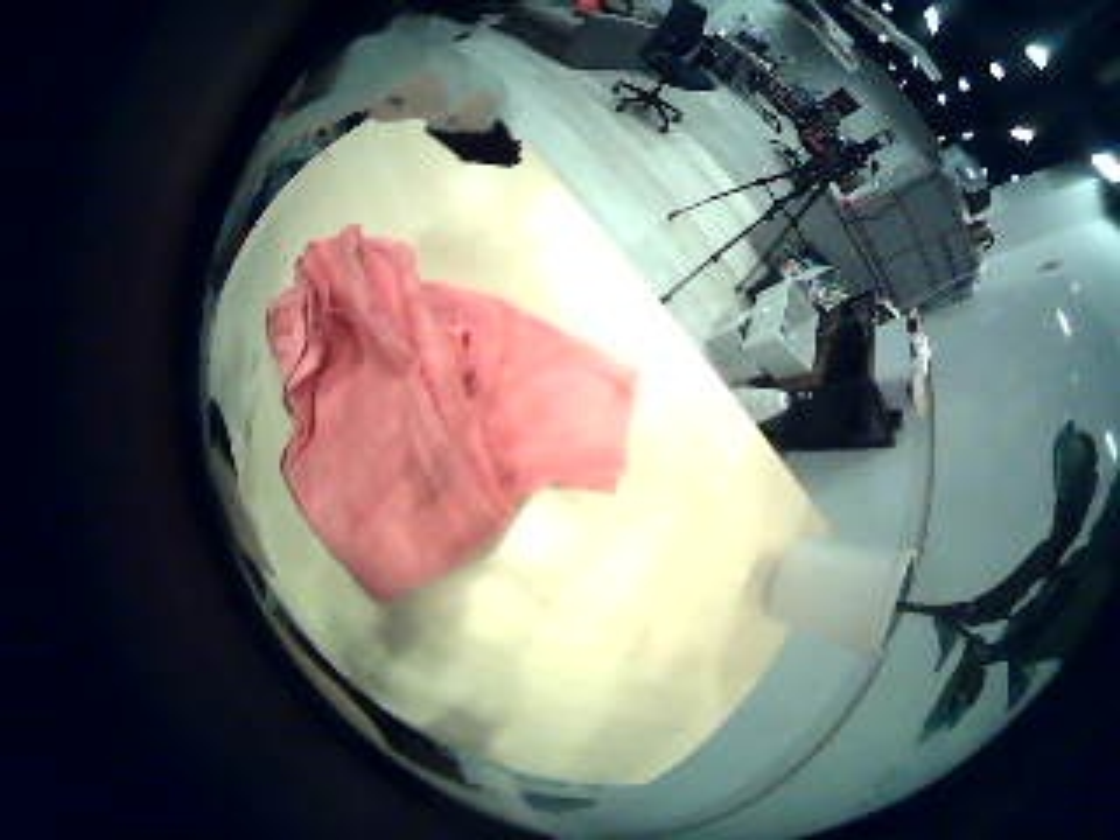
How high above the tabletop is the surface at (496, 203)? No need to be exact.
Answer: around 0.00 m
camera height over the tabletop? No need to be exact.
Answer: around 0.27 m
